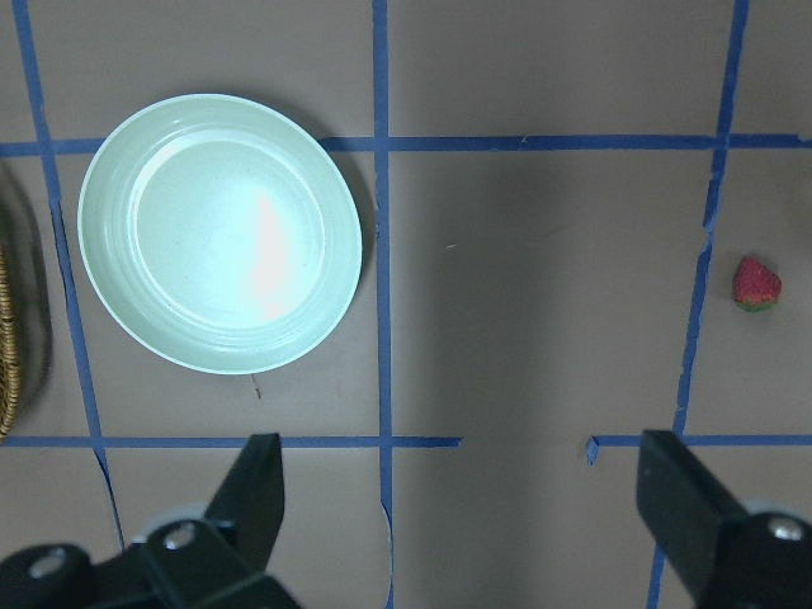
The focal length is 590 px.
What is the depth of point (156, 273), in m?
0.437
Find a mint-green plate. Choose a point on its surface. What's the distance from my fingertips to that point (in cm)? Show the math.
Where the fingertips would meet: at (458, 446), depth ≈ 15.9 cm
Mint-green plate: at (221, 234), depth ≈ 43.1 cm
Ahead = object depth − fingertip depth = 43.1 − 15.9 = 27.2 cm
Right of the fingertips ≈ -15.3 cm
Down from the fingertips ≈ -8.8 cm
Distance = √(ahead² + right² + down²) = √(27.2² + (-15.3)² + (-8.8)²) = 32.4 cm
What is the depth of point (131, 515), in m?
0.508
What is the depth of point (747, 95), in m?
0.404
